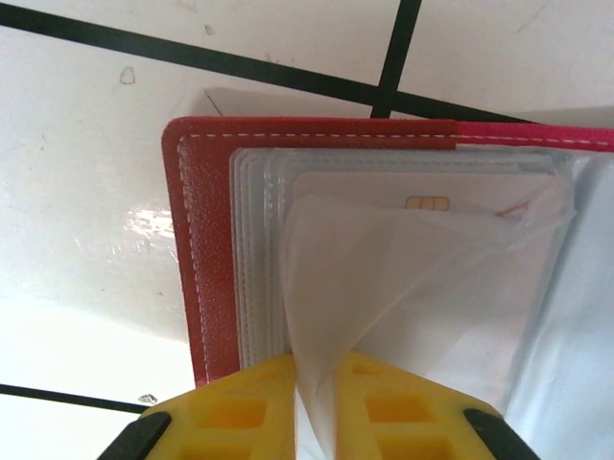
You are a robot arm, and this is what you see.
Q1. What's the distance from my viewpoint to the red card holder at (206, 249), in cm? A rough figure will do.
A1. 9 centimetres

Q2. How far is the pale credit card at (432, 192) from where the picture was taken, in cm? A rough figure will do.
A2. 8 centimetres

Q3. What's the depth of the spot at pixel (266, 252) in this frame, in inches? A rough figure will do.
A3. 3 inches

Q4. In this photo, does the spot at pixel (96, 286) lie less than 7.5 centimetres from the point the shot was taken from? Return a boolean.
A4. False

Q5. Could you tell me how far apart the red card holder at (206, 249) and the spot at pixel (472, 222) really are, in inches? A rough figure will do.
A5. 2 inches

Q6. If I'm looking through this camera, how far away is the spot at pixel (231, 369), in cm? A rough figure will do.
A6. 10 centimetres

